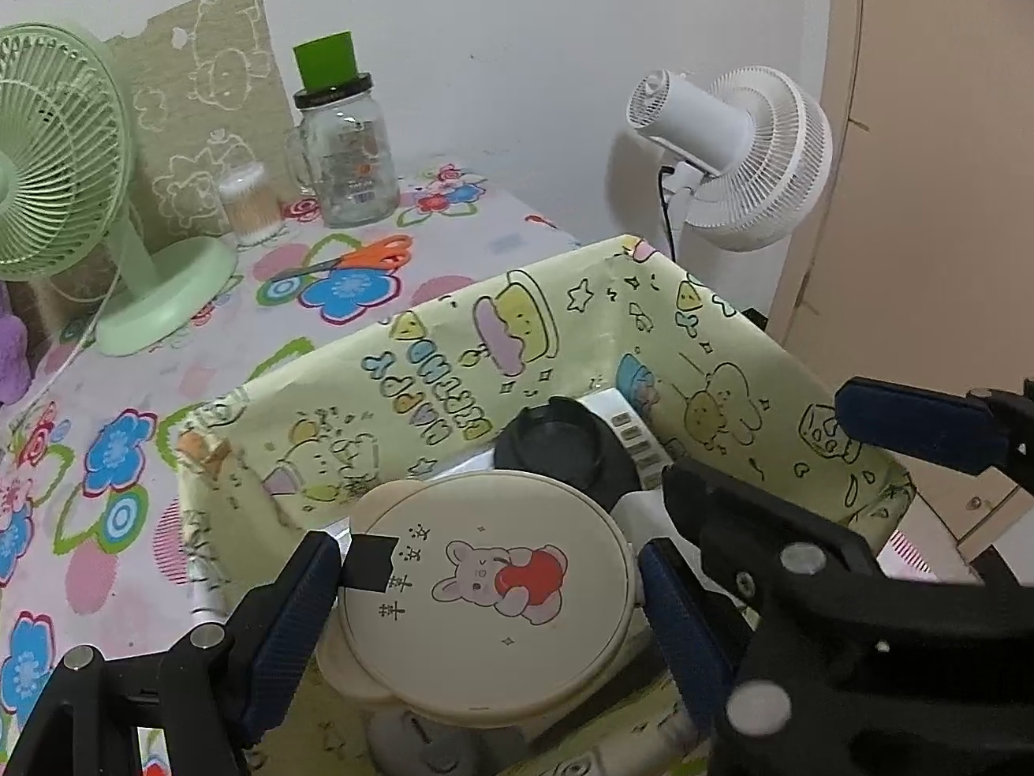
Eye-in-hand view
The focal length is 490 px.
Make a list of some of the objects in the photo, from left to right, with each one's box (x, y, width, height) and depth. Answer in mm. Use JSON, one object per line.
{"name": "orange scissors", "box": [267, 234, 145, 49], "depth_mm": 381}
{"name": "glass mason jar", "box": [286, 73, 113, 154], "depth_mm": 369}
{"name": "black plastic lid", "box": [293, 73, 80, 38], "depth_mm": 333}
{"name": "black plastic lid", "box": [494, 396, 147, 116], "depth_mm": 192}
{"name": "white fan", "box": [627, 66, 205, 186], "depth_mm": 479}

